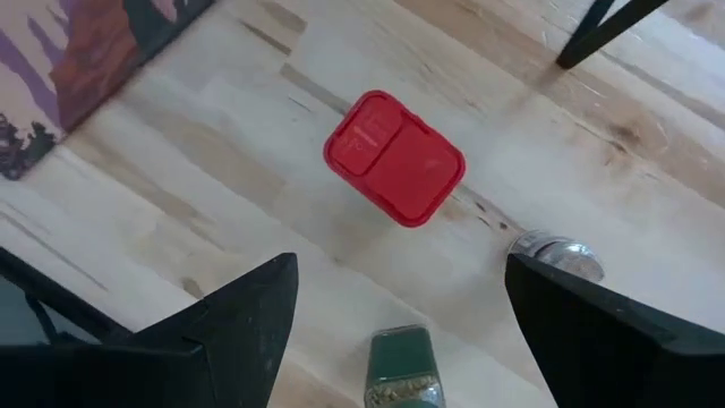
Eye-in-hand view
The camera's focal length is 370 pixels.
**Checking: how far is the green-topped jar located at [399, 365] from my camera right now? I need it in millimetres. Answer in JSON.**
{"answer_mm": 218}

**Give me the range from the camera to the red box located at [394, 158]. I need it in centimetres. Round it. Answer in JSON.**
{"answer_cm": 18}

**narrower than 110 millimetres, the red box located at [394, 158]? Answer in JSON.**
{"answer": true}

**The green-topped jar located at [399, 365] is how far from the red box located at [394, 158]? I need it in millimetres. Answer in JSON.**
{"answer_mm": 123}

